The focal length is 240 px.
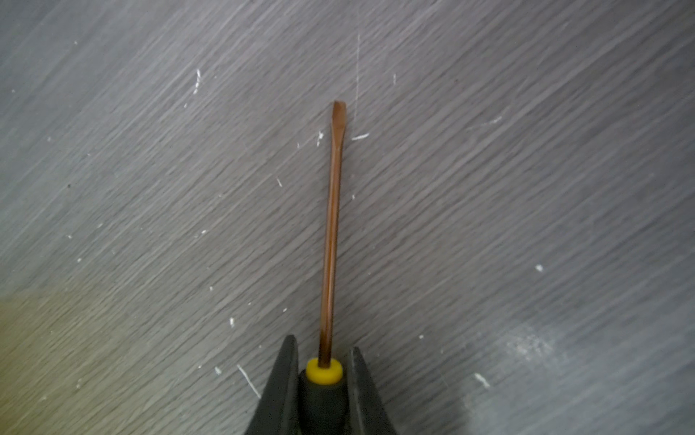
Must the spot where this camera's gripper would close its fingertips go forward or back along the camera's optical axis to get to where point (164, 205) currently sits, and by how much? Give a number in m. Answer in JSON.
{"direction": "forward", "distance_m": 0.027}

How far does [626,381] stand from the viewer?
0.252ft

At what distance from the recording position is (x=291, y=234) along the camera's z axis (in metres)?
0.106

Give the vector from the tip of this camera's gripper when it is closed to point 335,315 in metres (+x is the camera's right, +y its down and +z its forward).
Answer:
(0.000, -0.013, 0.005)

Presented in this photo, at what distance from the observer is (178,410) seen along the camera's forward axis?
0.112 metres

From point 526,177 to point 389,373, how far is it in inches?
3.33

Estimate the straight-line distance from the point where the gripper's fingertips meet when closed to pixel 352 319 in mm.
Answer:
14

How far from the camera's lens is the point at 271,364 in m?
0.104

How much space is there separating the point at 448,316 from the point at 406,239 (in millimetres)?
30

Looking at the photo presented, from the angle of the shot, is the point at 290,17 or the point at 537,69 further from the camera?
the point at 290,17

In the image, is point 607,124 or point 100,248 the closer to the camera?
point 607,124

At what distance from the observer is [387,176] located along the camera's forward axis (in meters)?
0.098

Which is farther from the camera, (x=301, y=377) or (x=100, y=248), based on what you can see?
(x=100, y=248)

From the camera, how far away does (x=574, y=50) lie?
0.282 ft

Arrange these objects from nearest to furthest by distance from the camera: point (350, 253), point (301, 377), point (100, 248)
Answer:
point (301, 377)
point (350, 253)
point (100, 248)

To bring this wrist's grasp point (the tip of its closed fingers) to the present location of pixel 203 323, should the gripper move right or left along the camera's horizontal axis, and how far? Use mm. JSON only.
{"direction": "left", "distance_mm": 61}

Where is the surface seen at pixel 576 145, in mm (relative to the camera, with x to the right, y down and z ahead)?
(83, -23, 84)

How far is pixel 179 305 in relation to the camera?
11.5 cm

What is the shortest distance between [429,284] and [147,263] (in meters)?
0.133

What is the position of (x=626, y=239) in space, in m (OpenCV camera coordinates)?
(0.094, 0.007, 0.079)

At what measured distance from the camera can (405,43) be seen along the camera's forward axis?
10.0 centimetres

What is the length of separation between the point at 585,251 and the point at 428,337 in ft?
0.195

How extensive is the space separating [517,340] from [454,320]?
21 mm

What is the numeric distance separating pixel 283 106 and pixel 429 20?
6.8cm

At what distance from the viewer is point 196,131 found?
0.393 feet

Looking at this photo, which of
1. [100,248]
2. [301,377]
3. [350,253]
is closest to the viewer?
[301,377]

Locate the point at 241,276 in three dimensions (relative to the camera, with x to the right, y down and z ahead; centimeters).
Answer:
(-4.3, 2.5, 11.0)
